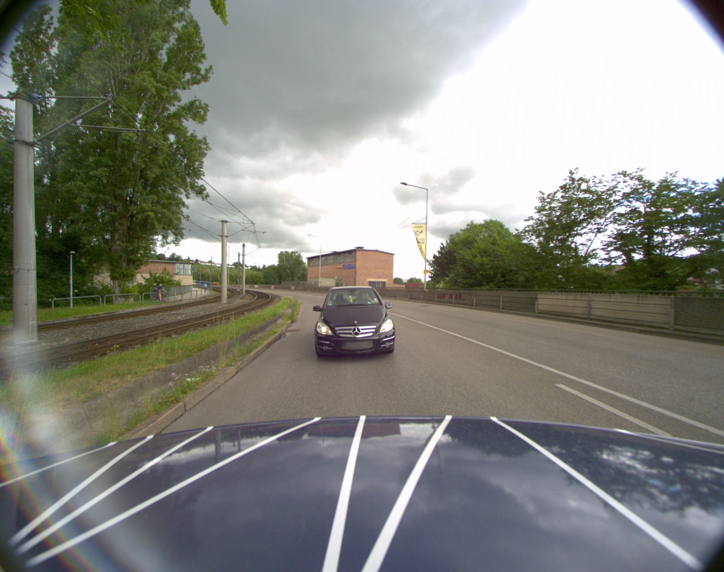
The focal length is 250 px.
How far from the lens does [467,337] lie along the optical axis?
26.2 feet

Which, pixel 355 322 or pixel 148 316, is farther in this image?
pixel 148 316

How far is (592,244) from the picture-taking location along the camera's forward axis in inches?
635

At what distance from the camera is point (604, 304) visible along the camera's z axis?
8.46m

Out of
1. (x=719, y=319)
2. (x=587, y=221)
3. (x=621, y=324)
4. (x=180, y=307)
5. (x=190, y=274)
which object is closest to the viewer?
(x=719, y=319)

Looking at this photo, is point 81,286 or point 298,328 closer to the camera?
point 298,328

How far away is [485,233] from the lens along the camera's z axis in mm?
36010

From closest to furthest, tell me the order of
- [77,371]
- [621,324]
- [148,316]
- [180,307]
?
[77,371] → [621,324] → [148,316] → [180,307]

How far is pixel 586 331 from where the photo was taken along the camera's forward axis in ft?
27.1

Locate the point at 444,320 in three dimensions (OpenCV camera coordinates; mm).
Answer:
(3754, 1441, 11748)

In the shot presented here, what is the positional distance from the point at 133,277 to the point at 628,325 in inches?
1163

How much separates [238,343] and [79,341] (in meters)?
6.31

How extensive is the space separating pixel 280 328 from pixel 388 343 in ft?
18.4

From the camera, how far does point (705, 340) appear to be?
20.2 ft

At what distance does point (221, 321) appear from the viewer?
1144cm

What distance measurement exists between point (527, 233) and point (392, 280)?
4226cm

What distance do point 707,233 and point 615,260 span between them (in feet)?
19.8

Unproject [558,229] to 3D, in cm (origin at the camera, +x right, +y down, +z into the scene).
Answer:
(1204, -367, 1569)

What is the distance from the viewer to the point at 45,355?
242 inches

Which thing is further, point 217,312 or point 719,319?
point 217,312

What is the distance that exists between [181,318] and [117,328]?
289 centimetres

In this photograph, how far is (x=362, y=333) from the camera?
508 centimetres

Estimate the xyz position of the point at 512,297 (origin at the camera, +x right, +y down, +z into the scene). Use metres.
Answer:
(7.27, 0.42, 12.37)
